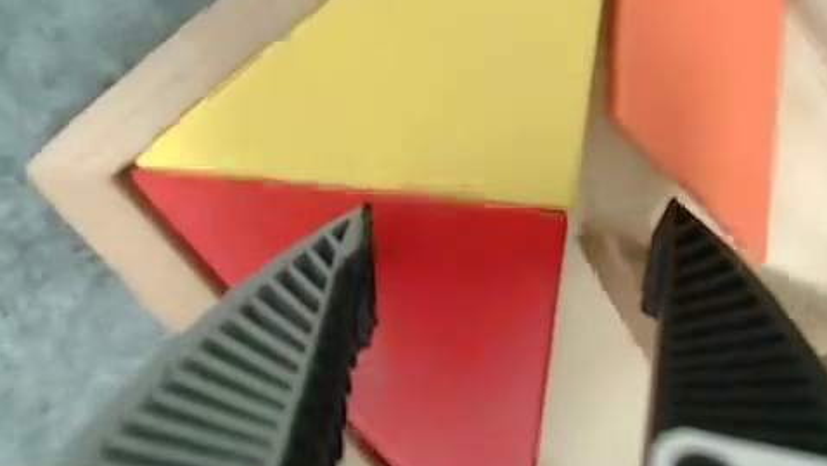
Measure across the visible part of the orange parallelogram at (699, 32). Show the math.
True size: about 2.7 cm
Endpoints: (610, 27), (781, 38)
Size in pixels = sqrt((781 - 610)^2 + (38 - 27)^2) = 171 px
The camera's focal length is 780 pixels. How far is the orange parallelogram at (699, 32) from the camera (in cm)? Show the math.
Distance = focal length * true size / size in pixels = 780 * 2.7 / 171 = 12.3 cm
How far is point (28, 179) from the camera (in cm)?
13.0
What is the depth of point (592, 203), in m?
0.13
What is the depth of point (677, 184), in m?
0.13
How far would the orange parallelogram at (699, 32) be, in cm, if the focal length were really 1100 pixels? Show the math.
Distance = focal length * true size / size in pixels = 1100 * 2.7 / 171 = 17.4 cm
